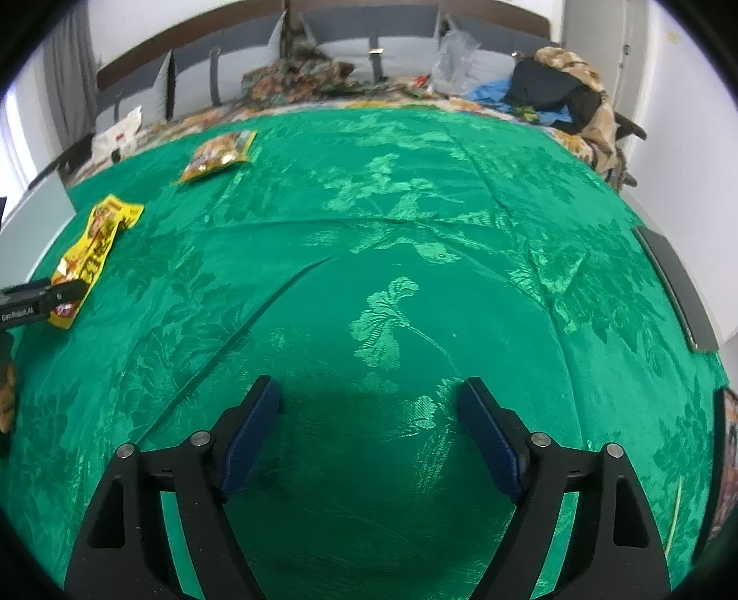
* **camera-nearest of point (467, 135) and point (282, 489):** point (282, 489)
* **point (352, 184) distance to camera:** 225 millimeters
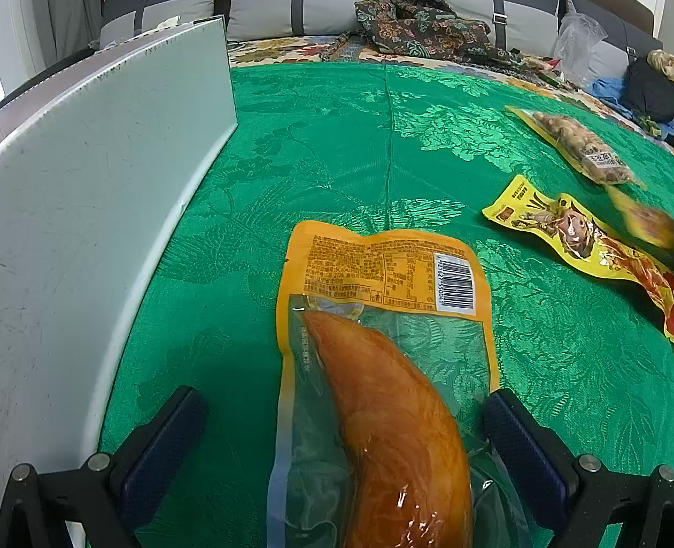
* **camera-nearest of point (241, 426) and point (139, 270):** point (241, 426)
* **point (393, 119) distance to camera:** 258 millimeters
